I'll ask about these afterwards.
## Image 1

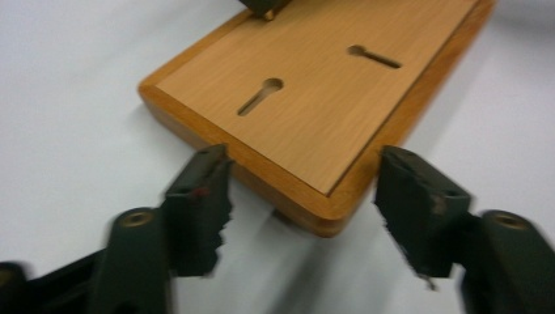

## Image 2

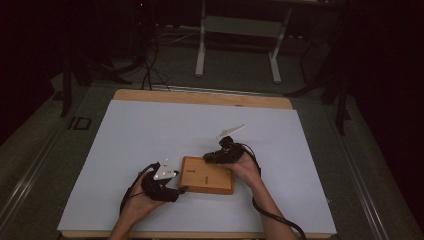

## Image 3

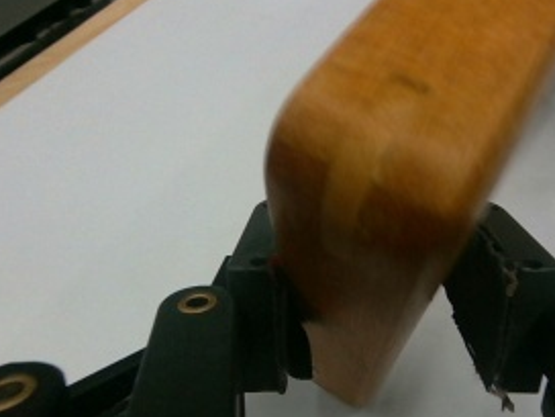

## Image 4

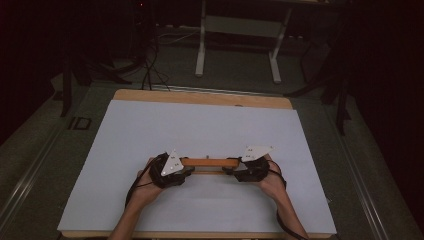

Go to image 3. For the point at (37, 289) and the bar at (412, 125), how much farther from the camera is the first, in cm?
16.2cm

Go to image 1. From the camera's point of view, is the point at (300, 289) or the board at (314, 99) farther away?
The board at (314, 99)

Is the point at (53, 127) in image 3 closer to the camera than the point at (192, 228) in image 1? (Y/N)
N

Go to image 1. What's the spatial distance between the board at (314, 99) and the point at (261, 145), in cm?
3.9cm

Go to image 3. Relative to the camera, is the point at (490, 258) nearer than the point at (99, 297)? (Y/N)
Y

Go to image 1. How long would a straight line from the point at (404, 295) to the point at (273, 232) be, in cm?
6.1cm

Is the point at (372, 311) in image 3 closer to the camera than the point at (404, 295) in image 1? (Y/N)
Y

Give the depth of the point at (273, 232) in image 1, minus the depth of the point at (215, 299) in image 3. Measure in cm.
5.4cm

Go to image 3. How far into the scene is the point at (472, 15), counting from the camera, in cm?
6.1cm

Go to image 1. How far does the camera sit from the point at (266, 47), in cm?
15.8cm

